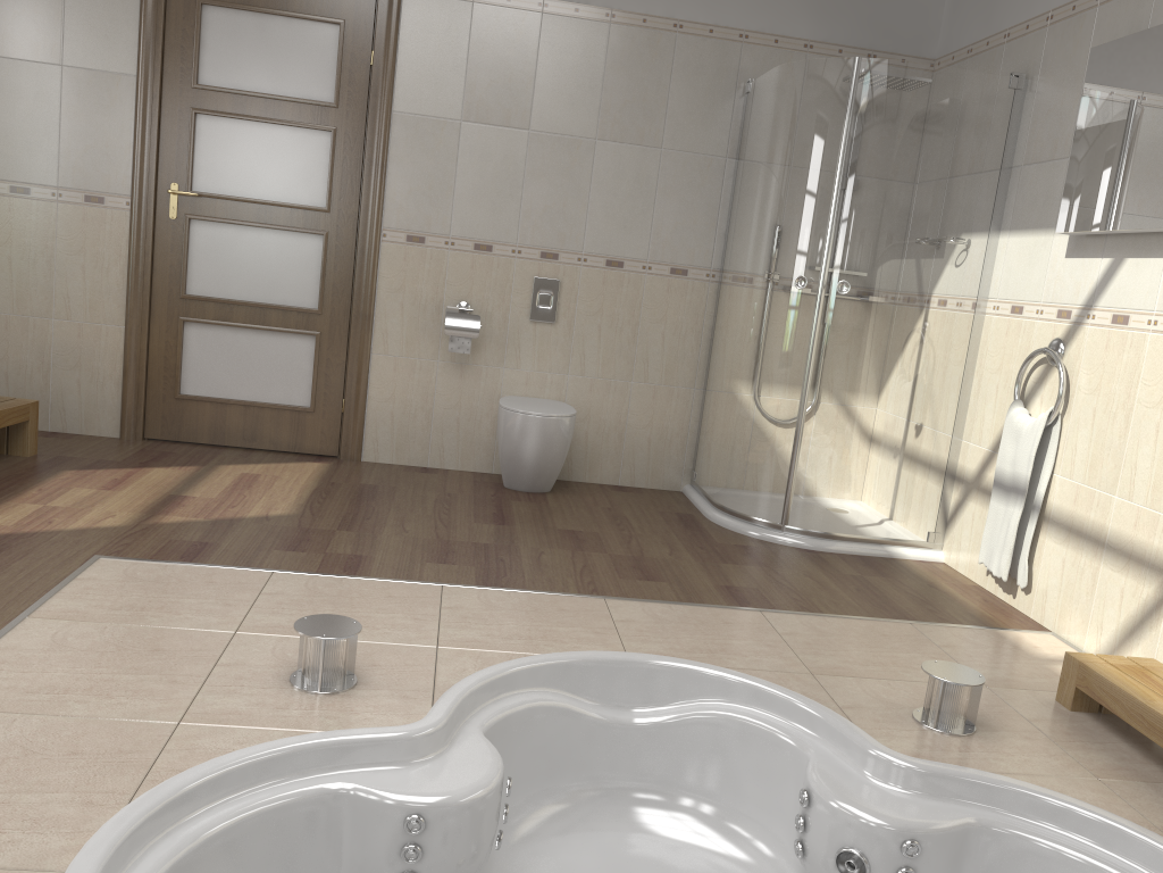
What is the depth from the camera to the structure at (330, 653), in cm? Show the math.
Edge pixels: (326, 613), (326, 693)
Real size parallel to the image plane: about 18.0 cm
Size in the image = 693 - 613 = 80 px
Focal length: about 1010 px
Depth = focal length * real size / size in the image = 1010 * 18.0 / 80 = 227.2 cm
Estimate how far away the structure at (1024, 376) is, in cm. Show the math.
Edge pixels: (1060, 338), (1054, 419)
Real size parallel to the image plane: about 28.0 cm
Size in the image = sqrt((1060 - 1054)^2 + (419 - 338)^2) = 81 px
Depth = focal length * real size / size in the image = 1010 * 28.0 / 81 = 349.1 cm
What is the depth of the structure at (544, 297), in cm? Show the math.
Edge pixels: (547, 278), (542, 321)
Real size parallel to the image plane: about 20.1 cm
Size in the image = sqrt((547 - 542)^2 + (321 - 278)^2) = 43 px
Depth = focal length * real size / size in the image = 1010 * 20.1 / 43 = 472.1 cm
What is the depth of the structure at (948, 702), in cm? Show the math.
Edge pixels: (955, 662), (941, 732)
Real size parallel to the image plane: about 17.4 cm
Size in the image = sqrt((955 - 941)^2 + (732 - 662)^2) = 71 px
Depth = focal length * real size / size in the image = 1010 * 17.4 / 71 = 247.5 cm
